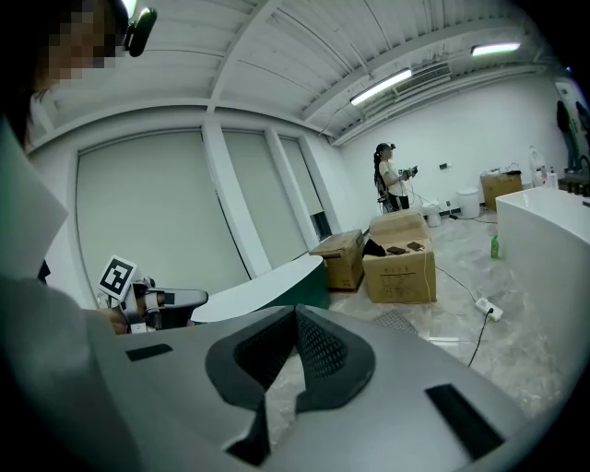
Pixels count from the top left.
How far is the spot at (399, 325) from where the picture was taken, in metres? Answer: 0.75
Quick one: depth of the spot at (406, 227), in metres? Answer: 1.10
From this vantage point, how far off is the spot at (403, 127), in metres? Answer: 2.10
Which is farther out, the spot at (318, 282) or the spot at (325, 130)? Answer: spot at (325, 130)
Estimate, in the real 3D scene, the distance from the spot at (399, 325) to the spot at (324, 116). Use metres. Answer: 3.53
